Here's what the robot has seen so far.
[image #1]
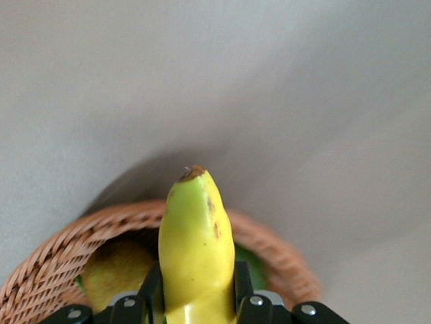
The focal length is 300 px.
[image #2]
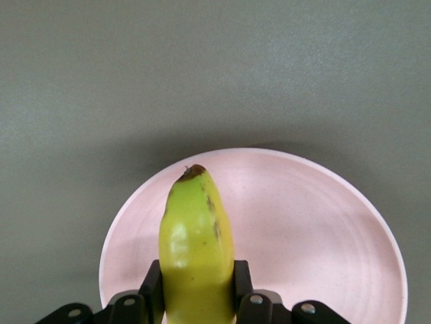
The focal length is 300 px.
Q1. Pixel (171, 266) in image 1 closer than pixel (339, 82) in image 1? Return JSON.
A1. {"result": true}

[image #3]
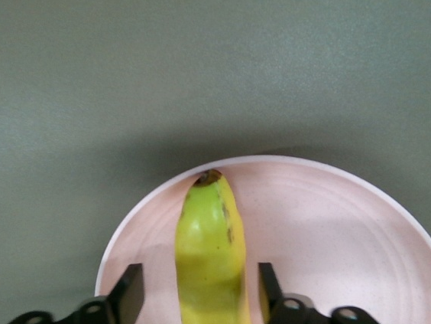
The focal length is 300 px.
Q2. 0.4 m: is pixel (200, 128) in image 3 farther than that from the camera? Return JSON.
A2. {"result": false}

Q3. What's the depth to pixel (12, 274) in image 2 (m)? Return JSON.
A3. {"result_m": 0.237}

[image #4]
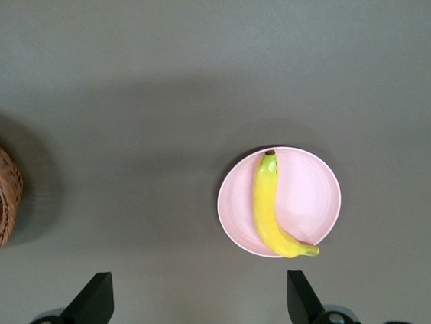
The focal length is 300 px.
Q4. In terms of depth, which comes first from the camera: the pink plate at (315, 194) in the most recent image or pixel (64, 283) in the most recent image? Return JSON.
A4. {"result": "pink plate at (315, 194) in the most recent image"}

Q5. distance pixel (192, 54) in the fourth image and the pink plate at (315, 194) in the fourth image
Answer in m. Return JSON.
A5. {"result_m": 0.293}

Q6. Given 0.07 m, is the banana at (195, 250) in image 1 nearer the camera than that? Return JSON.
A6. {"result": false}

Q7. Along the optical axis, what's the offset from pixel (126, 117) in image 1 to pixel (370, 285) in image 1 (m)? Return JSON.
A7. {"result_m": 0.061}

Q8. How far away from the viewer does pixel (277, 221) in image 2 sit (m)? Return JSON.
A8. {"result_m": 0.198}

